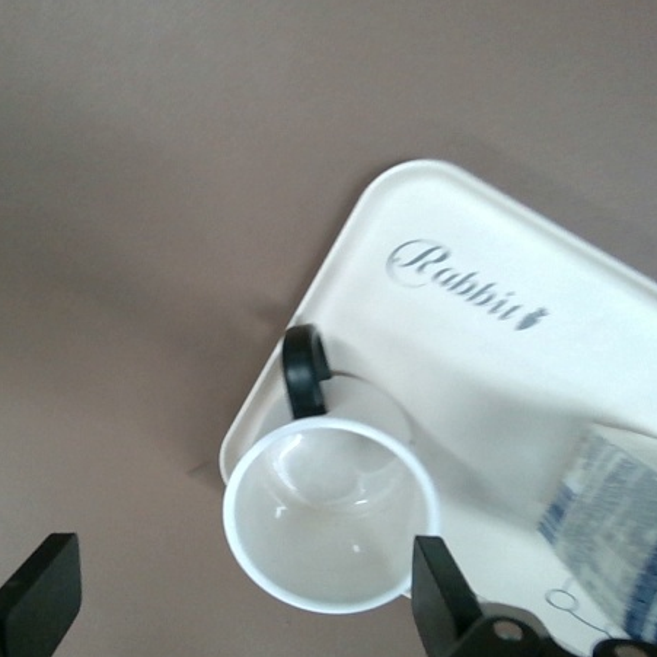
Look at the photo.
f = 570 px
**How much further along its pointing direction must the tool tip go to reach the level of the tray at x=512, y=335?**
0.148m

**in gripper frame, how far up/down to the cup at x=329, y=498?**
down: 0.041m

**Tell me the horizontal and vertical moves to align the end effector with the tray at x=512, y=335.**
right: 0.135m / up: 0.059m

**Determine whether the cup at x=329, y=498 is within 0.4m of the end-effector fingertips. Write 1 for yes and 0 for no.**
1

